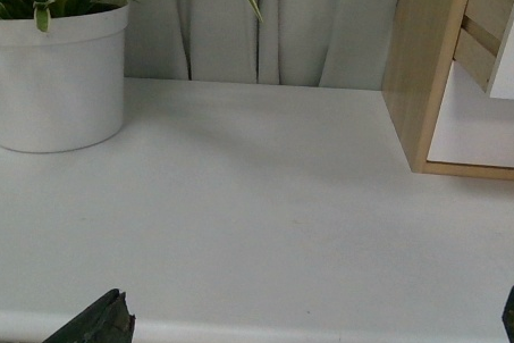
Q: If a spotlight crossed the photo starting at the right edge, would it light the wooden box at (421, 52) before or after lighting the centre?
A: before
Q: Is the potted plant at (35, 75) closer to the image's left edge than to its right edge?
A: yes
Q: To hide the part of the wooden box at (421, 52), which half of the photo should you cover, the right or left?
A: right
